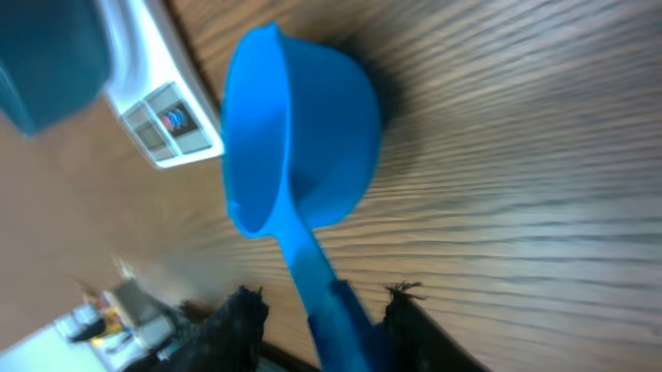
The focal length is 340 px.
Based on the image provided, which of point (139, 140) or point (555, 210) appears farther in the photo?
point (139, 140)

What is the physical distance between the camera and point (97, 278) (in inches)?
35.43

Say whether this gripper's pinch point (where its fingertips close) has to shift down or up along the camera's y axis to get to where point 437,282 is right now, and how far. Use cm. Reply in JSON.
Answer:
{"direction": "down", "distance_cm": 2.1}

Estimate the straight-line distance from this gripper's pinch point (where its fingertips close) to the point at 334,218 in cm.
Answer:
5.0

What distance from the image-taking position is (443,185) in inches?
6.26

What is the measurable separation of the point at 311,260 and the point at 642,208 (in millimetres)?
114

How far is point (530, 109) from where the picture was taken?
0.397 ft

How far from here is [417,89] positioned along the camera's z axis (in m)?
0.145

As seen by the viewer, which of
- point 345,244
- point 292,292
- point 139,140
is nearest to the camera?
point 345,244

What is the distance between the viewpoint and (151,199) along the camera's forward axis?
47.1 centimetres

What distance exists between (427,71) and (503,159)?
0.155 feet

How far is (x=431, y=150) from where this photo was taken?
154 millimetres

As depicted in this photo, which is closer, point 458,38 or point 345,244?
point 458,38

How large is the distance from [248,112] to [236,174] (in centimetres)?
3.2

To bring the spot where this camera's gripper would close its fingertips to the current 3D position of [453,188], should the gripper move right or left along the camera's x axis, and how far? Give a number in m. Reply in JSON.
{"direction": "right", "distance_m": 0.059}

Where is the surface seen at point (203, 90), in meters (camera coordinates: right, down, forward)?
(-0.089, -0.067, 0.239)

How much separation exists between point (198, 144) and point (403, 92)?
181 millimetres

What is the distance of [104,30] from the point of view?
0.721ft

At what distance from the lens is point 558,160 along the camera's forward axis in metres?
0.123

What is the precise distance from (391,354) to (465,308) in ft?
0.428

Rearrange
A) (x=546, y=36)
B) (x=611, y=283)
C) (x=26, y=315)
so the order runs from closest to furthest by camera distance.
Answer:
(x=546, y=36), (x=611, y=283), (x=26, y=315)

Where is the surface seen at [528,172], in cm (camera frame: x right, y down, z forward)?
(7.9, -0.5, 13.1)

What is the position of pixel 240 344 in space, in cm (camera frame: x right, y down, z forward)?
(-1.9, 3.4, 7.2)

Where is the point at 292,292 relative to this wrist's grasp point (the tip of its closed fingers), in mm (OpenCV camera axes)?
(-34, 68, 222)

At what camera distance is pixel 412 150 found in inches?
6.33

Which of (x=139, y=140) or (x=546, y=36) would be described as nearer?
(x=546, y=36)
